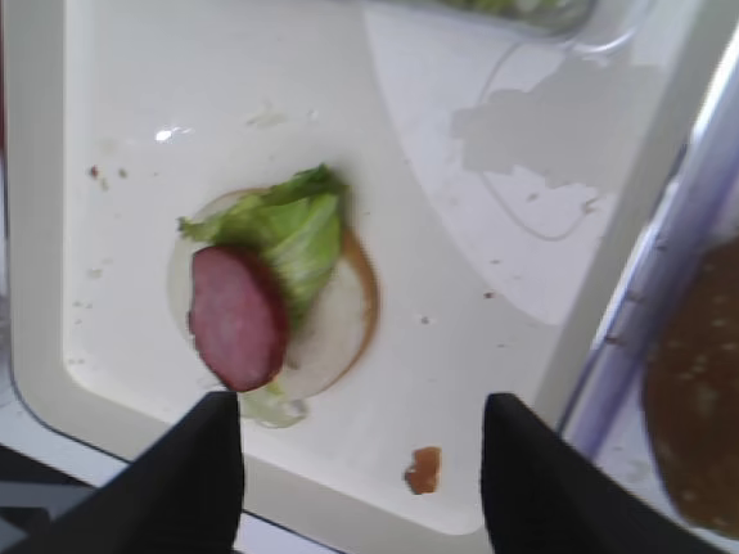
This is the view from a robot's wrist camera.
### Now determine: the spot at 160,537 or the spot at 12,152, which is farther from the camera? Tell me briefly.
Farther: the spot at 12,152

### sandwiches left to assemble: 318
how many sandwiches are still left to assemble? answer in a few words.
318 sandwiches

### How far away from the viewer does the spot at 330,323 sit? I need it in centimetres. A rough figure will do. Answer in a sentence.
The camera is 26 centimetres from the spot at 330,323.

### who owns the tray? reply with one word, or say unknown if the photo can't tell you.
unknown

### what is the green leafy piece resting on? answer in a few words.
a round bun

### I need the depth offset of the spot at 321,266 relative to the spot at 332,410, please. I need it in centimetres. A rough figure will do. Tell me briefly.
Something like -6 centimetres.

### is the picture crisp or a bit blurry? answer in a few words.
a bit blurry

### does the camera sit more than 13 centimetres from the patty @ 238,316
Yep

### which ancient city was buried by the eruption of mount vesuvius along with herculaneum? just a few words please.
pompeii

